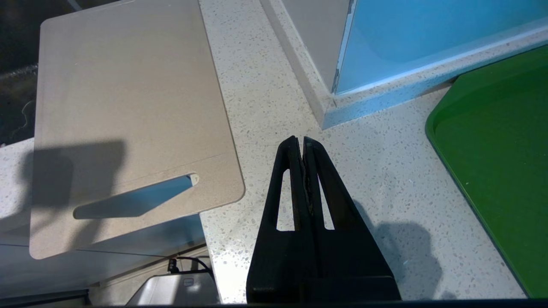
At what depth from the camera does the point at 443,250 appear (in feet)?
0.882

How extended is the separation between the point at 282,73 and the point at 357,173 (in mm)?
172

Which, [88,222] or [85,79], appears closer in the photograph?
[88,222]

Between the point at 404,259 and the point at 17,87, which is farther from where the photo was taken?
the point at 17,87

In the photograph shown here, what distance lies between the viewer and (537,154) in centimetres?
30.2

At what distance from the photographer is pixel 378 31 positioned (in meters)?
0.236

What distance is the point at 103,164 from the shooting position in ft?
1.112

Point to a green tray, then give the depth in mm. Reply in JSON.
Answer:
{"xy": [496, 170], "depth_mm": 298}

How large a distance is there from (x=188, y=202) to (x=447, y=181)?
287 mm

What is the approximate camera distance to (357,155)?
319 millimetres

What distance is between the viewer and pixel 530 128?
315mm

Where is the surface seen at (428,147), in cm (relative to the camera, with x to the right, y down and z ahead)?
(17.8, -0.8, 31.4)

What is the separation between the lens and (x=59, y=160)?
34.4cm

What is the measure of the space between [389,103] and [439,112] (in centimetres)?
5.5

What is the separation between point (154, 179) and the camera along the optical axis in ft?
1.065

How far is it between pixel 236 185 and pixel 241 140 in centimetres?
6.0

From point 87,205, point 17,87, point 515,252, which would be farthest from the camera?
point 17,87

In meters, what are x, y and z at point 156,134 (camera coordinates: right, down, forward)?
(-0.150, -0.026, 0.352)
